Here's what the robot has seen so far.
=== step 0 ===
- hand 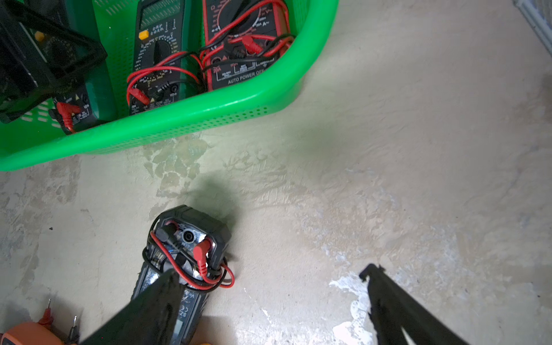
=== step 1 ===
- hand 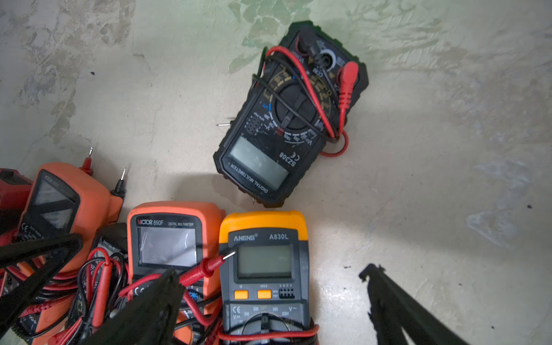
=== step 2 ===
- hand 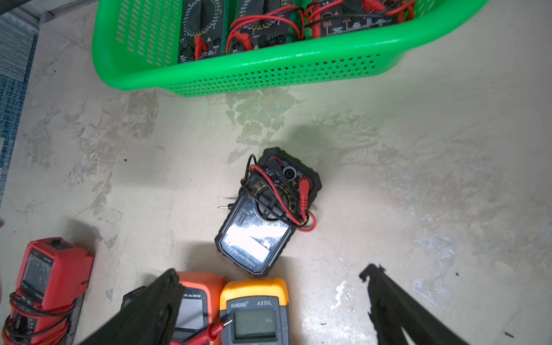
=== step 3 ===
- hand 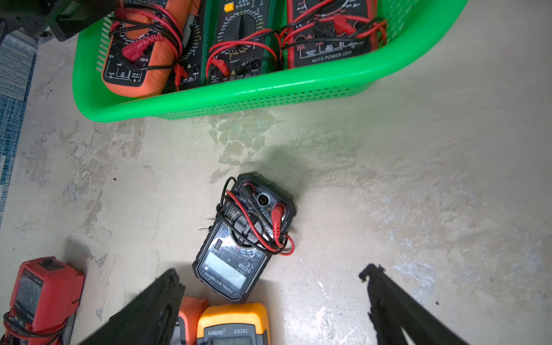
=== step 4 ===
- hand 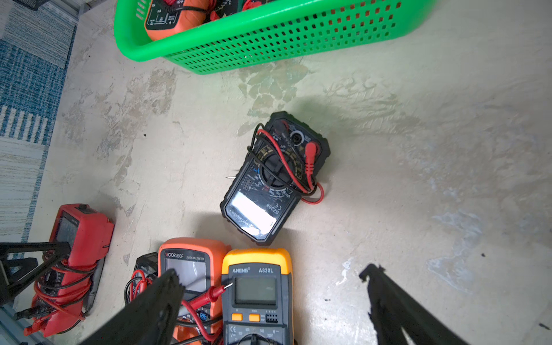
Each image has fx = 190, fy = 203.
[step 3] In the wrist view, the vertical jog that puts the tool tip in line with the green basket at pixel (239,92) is 7.2 centimetres up.
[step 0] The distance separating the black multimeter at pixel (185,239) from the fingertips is 11.3 centimetres.
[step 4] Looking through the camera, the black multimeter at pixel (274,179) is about 18.9 centimetres away.
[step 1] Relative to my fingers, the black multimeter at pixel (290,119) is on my right.
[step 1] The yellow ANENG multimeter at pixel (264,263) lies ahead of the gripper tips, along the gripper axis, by 3.9 centimetres.
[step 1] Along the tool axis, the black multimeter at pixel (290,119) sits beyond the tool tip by 7.6 centimetres.
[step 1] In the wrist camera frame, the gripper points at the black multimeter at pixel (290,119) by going up.
